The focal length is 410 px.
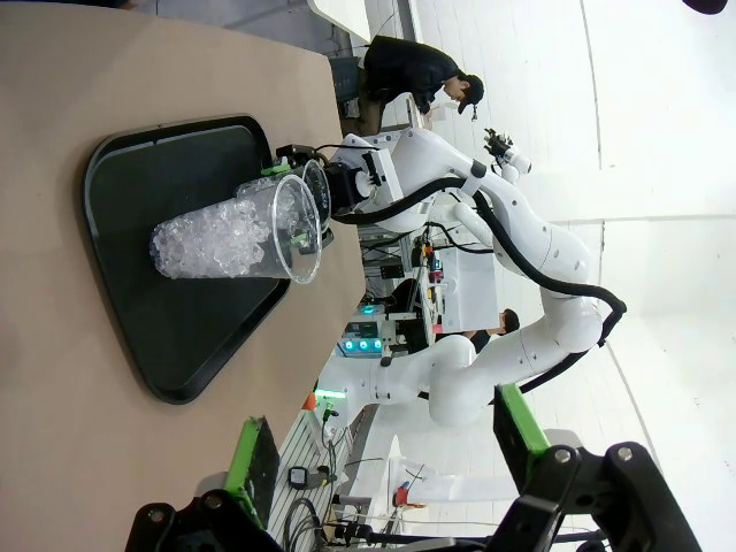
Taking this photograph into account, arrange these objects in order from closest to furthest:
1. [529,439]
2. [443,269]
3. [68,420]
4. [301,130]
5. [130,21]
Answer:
[529,439] → [68,420] → [130,21] → [301,130] → [443,269]

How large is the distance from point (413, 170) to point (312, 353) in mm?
359

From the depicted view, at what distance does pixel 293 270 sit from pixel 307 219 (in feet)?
0.171

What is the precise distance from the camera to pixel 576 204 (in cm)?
393.5

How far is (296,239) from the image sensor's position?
369mm

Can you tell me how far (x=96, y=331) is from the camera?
288 millimetres

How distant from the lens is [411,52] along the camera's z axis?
2079mm

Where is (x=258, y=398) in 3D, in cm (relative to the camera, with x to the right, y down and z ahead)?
(-16.3, 13.7, 53.9)

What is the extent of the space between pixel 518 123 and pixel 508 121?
96mm

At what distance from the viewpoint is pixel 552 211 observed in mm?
4056

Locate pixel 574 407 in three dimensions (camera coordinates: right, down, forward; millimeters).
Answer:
(1805, 1003, 3430)

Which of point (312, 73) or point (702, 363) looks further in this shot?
point (702, 363)

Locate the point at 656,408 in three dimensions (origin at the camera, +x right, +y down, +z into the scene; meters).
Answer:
(2.471, 0.980, 3.016)

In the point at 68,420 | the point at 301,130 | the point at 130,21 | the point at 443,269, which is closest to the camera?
the point at 68,420

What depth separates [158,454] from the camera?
34.8 cm

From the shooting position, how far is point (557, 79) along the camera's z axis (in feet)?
11.241

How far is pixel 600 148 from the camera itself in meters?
3.599

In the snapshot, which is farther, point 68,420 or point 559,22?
point 559,22

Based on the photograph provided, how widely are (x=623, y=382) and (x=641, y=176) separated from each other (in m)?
2.107

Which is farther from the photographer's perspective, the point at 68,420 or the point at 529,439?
the point at 68,420

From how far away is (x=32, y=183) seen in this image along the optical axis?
221 millimetres

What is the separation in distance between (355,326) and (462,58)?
2836 mm

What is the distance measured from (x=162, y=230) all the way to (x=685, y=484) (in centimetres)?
342.4
